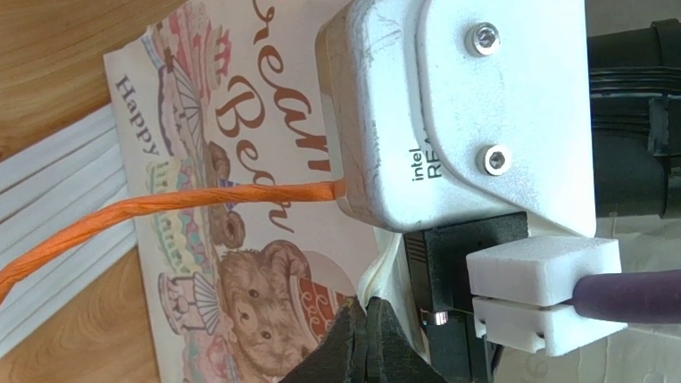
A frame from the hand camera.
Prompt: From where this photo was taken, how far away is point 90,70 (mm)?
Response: That's 324 millimeters.

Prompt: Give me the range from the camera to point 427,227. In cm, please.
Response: 13.0 centimeters.

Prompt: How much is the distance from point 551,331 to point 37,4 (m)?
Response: About 0.304 meters.

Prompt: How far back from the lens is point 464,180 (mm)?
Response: Approximately 128 millimeters.

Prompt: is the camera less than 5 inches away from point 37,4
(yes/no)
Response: no

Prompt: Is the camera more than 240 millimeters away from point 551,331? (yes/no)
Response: no

